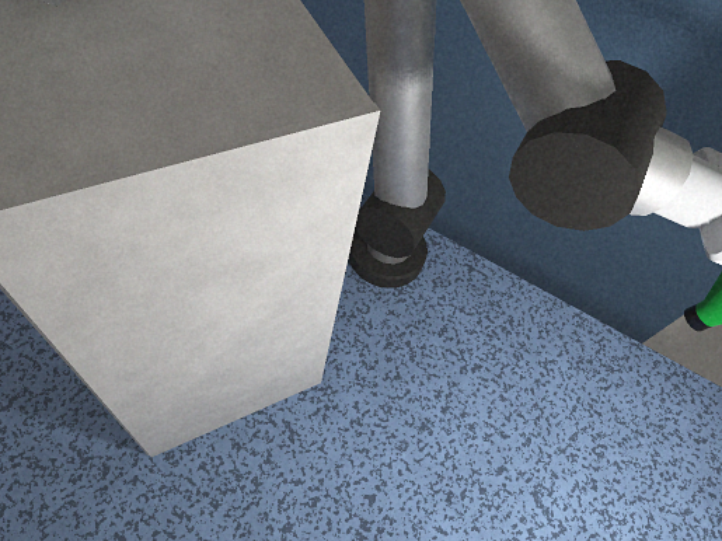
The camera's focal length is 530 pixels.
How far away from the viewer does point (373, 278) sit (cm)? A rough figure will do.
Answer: 84
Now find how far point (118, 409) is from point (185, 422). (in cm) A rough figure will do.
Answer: 13
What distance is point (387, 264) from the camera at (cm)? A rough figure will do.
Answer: 85
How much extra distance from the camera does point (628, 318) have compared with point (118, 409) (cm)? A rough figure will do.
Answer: 84
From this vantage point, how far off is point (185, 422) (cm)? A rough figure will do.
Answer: 64
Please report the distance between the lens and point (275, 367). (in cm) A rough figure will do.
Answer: 63
